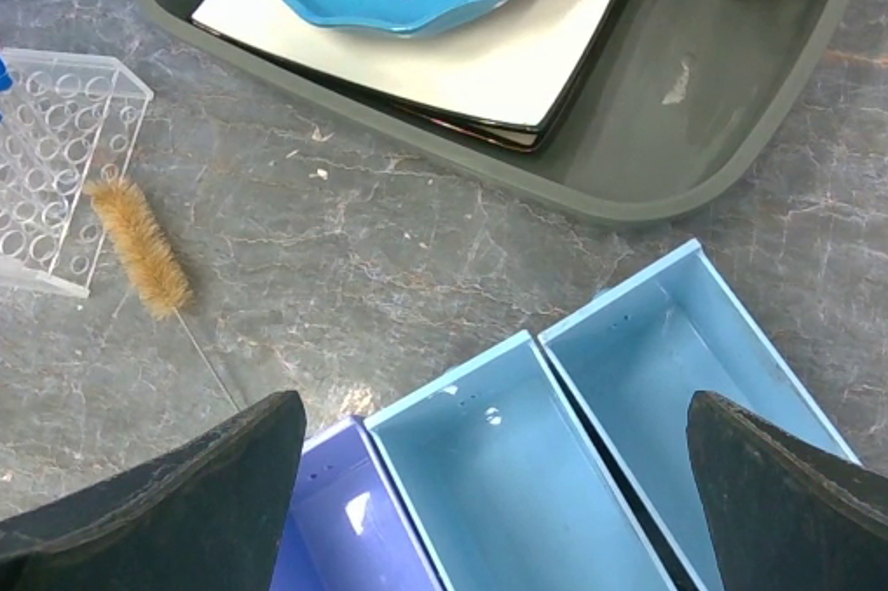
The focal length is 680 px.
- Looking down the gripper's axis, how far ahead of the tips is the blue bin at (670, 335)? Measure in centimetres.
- 12 cm.
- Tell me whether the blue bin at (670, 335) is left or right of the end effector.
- Right.
